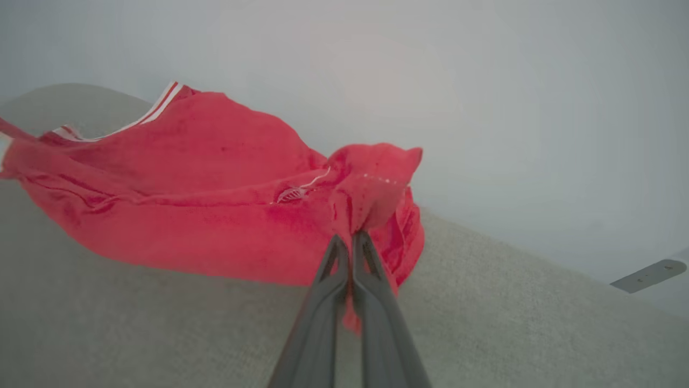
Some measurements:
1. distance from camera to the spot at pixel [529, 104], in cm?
28.8 cm.
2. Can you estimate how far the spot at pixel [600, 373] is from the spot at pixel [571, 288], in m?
0.077 m.
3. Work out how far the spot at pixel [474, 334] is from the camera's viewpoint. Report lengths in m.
0.221 m.
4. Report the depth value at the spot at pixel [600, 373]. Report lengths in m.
0.213 m.
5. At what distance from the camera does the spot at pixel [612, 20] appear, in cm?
21.0 cm.
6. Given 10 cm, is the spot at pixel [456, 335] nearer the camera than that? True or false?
False.
